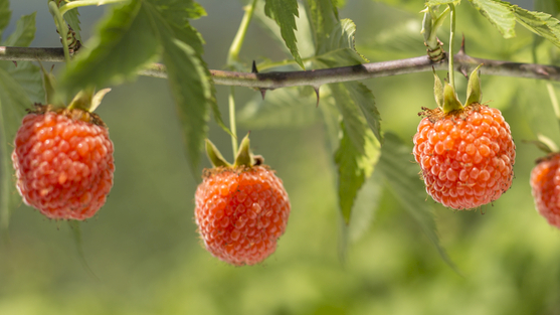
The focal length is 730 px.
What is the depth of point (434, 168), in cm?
11.2
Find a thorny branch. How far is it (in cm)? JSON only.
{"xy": [423, 64], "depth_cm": 11.3}
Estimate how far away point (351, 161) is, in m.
0.129
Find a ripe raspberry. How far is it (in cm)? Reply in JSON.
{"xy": [63, 162], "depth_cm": 10.7}
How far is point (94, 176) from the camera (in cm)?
11.1
